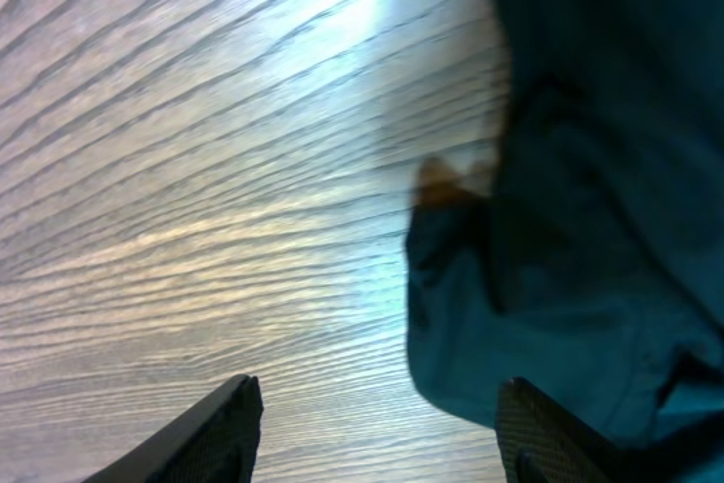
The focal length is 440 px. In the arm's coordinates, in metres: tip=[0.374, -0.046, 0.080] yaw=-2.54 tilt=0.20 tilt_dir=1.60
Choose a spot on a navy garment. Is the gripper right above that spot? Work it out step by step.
Navy garment: pixel (609, 283)
Spot straight below the gripper: (403, 204)
Error right in the image ≈ 0.072 m
Error up in the image ≈ -0.012 m
Image right, in the arm's axes = (cos(yaw), sin(yaw)) = (cos(-2.54), sin(-2.54)) = (-0.824, -0.566)
Image up, in the arm's axes = (-sin(yaw), cos(yaw)) = (0.566, -0.824)
Move = error right × image right + error up × image up = 0.072 × (-0.824, -0.566) + (-0.012) × (0.566, -0.824) = (-0.066, -0.031) m
Goal = tip + move = (0.374, -0.046) + (-0.066, -0.031) = (0.308, -0.077) m
Length of the move = √((-0.066)² + (-0.031)²) = 0.073 m
Lined up (within 0.02 m)? 0.073 ≥ 0.02, so no
